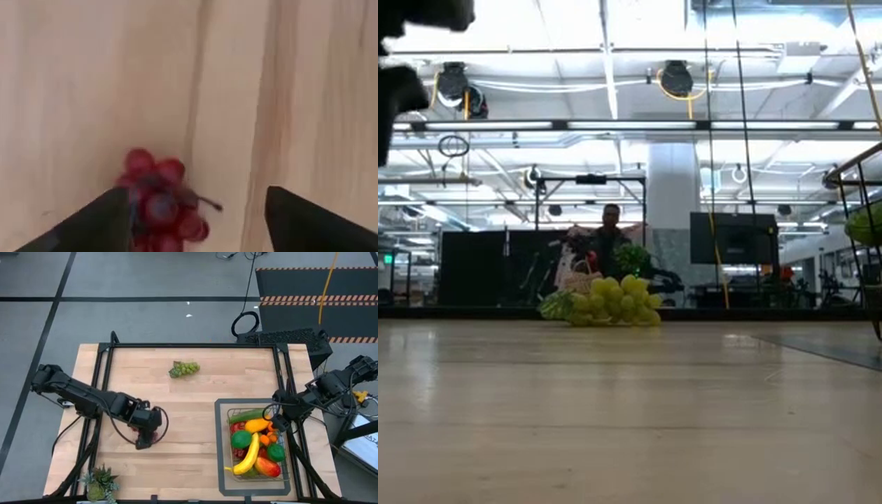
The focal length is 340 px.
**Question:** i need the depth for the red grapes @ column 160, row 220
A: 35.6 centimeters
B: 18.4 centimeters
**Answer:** B

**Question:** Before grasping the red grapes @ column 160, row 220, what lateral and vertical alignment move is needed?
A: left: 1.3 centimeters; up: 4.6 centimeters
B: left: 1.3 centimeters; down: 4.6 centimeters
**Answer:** B

